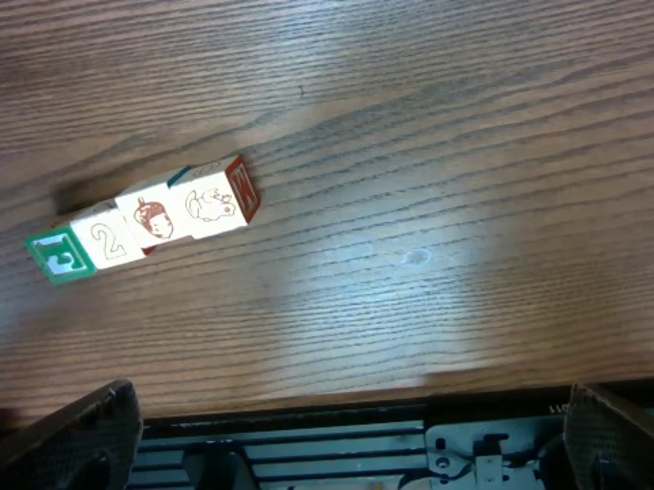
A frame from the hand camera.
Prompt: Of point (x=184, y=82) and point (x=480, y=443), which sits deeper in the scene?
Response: point (x=480, y=443)

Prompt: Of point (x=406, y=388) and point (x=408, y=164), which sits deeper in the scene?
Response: point (x=406, y=388)

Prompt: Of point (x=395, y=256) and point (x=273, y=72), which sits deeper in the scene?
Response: point (x=395, y=256)

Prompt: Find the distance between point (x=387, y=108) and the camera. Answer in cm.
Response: The depth is 21.9 centimeters.

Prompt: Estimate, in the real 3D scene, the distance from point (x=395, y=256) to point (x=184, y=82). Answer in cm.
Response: approx 14.5 centimeters

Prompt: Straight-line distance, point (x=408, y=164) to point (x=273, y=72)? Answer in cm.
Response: approx 8.2 centimeters

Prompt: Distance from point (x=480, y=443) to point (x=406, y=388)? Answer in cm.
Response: Around 6.0 centimeters, point to point.

